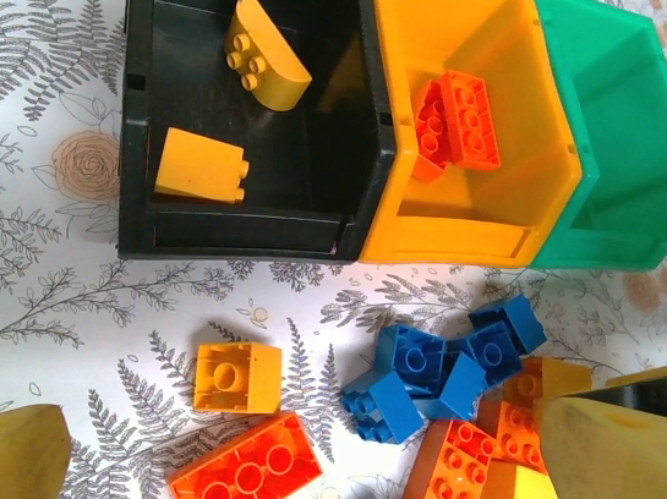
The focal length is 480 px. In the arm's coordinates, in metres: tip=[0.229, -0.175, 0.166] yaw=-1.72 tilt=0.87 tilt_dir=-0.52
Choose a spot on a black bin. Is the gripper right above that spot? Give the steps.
Black bin: pixel (145, 102)
Where the gripper would land: (179, 421)
Gap right in the picture ~ -0.034 m
Gap up in the picture ~ 0.116 m
Picture right, in the arm's axes = (cos(yaw), sin(yaw)) = (cos(-1.72), sin(-1.72)) = (-0.149, -0.989)
Picture up, in the arm's axes = (-sin(yaw), cos(yaw)) = (0.989, -0.149)
Move = gap right * picture right + gap up * picture up = -0.034 * (-0.149, -0.989) + 0.116 * (0.989, -0.149) = (0.120, 0.016) m
Target = tip + move = (0.229, -0.175) + (0.120, 0.016) = (0.349, -0.159) m
Length of the move = sqrt(0.120**2 + 0.016**2) = 0.121 m
Lined up (within 0.02 m)? 0.121 >= 0.02, so no
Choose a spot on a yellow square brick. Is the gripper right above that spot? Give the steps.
Yellow square brick: pixel (235, 377)
Where the gripper would land: (179, 421)
Gap right in the picture ~ 0.020 m
Gap up in the picture ~ 0.019 m
Picture right, in the arm's axes = (cos(yaw), sin(yaw)) = (cos(-1.72), sin(-1.72)) = (-0.149, -0.989)
Picture up, in the arm's axes = (-sin(yaw), cos(yaw)) = (0.989, -0.149)
Move = gap right * picture right + gap up * picture up = 0.020 * (-0.149, -0.989) + 0.019 * (0.989, -0.149) = (0.016, -0.023) m
Target = tip + move = (0.229, -0.175) + (0.016, -0.023) = (0.245, -0.198) m
Length of the move = sqrt(0.016**2 + (-0.023)**2) = 0.028 m
Lined up (within 0.02 m)? 0.028 >= 0.02, so no
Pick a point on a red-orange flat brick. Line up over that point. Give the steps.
Red-orange flat brick: pixel (246, 483)
Where the gripper would land: (179, 421)
Gap right in the picture ~ 0.028 m
Gap up in the picture ~ -0.027 m
Picture right, in the arm's axes = (cos(yaw), sin(yaw)) = (cos(-1.72), sin(-1.72)) = (-0.149, -0.989)
Picture up, in the arm's axes = (-sin(yaw), cos(yaw)) = (0.989, -0.149)
Move = gap right * picture right + gap up * picture up = 0.028 * (-0.149, -0.989) + (-0.027) * (0.989, -0.149) = (-0.031, -0.024) m
Target = tip + move = (0.229, -0.175) + (-0.031, -0.024) = (0.198, -0.199) m
Length of the move = sqrt((-0.031)**2 + (-0.024)**2) = 0.039 m
Lined up before moving (within 0.02 m)? 0.039 >= 0.02, so no
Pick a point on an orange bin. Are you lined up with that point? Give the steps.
Orange bin: pixel (536, 102)
Where the gripper would land: (179, 421)
Gap right in the picture ~ 0.187 m
Gap up in the picture ~ 0.177 m
Picture right, in the arm's axes = (cos(yaw), sin(yaw)) = (cos(-1.72), sin(-1.72)) = (-0.149, -0.989)
Picture up, in the arm's axes = (-sin(yaw), cos(yaw)) = (0.989, -0.149)
Move = gap right * picture right + gap up * picture up = 0.187 * (-0.149, -0.989) + 0.177 * (0.989, -0.149) = (0.147, -0.211) m
Target = tip + move = (0.229, -0.175) + (0.147, -0.211) = (0.376, -0.386) m
Length of the move = sqrt(0.147**2 + (-0.211)**2) = 0.257 m
Lined up (within 0.02 m)? 0.257 >= 0.02, so no
